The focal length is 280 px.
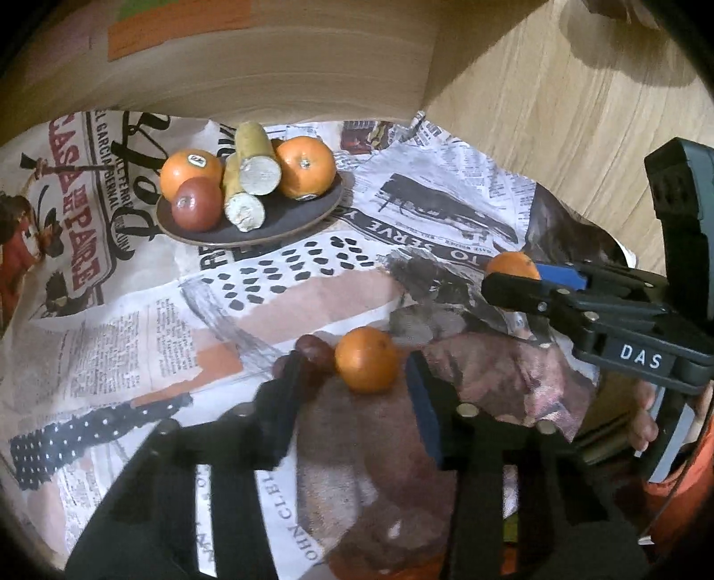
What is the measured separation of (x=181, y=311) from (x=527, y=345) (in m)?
0.25

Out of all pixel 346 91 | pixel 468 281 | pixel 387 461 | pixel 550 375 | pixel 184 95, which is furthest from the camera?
pixel 346 91

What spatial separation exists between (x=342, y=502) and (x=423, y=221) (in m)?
0.26

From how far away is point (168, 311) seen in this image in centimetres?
16.3

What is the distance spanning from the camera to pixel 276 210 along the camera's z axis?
24.8cm

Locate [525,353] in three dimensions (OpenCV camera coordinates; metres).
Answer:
(0.118, 0.046, 0.162)

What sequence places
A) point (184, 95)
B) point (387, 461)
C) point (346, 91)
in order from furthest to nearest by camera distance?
point (346, 91), point (184, 95), point (387, 461)

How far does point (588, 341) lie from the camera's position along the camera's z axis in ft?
0.25

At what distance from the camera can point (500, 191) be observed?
33.4cm

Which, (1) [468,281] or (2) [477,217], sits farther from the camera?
(2) [477,217]

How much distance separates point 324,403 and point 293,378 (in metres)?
0.04

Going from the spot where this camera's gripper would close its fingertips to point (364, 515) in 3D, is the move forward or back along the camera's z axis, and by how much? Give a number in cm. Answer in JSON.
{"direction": "back", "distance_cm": 3.4}

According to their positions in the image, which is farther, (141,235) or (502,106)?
(502,106)

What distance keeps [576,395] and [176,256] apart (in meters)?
0.33

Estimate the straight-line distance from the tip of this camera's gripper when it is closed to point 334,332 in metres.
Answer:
0.04

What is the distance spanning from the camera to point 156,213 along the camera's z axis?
202mm

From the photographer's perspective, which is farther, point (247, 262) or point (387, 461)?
point (247, 262)

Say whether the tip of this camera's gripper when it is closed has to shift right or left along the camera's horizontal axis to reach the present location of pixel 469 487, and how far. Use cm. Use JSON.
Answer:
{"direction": "right", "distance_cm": 2.7}

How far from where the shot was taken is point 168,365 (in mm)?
133

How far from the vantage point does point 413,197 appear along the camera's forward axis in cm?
30.6

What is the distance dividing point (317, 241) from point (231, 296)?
0.273 ft

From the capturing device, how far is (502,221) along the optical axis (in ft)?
0.99

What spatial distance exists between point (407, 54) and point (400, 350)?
47.2 cm

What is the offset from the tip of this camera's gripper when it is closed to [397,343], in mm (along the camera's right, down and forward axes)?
(25, 0, 36)

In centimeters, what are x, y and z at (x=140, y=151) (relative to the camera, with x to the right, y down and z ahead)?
(-25.5, -16.0, 21.6)

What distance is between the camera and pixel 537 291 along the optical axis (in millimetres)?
118

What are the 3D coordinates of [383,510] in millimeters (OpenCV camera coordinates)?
(13, 106, 98)
